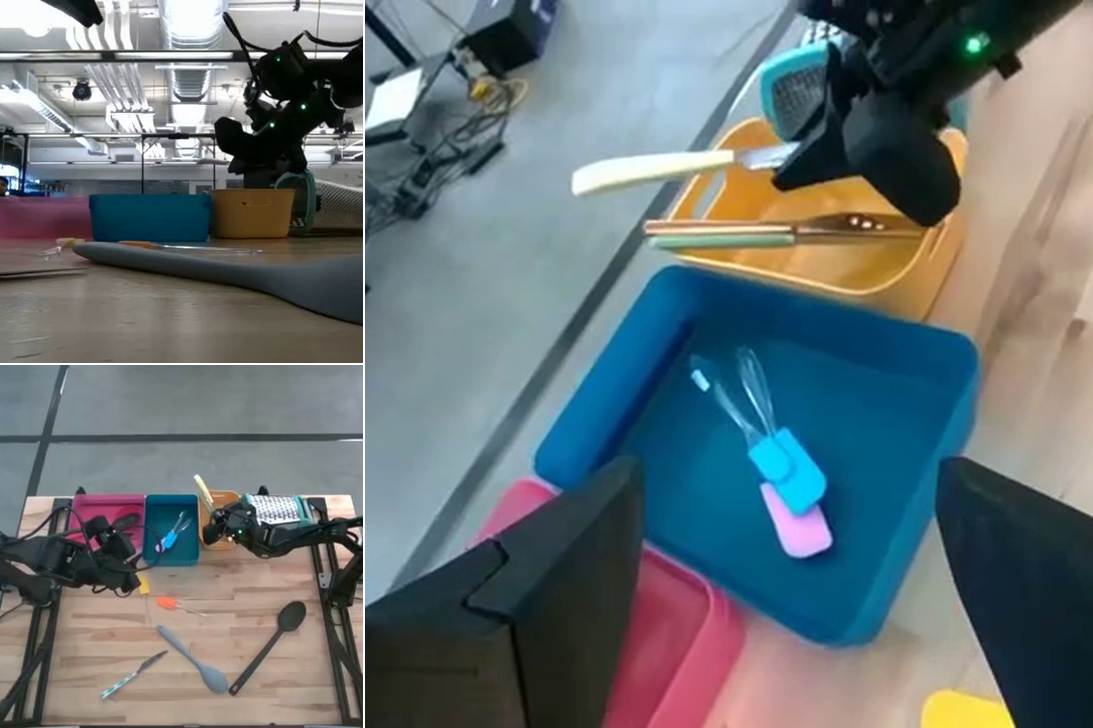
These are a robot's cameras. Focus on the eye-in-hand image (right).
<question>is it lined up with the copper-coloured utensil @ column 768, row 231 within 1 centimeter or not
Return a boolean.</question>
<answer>False</answer>
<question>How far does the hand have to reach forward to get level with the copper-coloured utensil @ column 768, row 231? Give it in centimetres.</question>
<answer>39.5 centimeters.</answer>
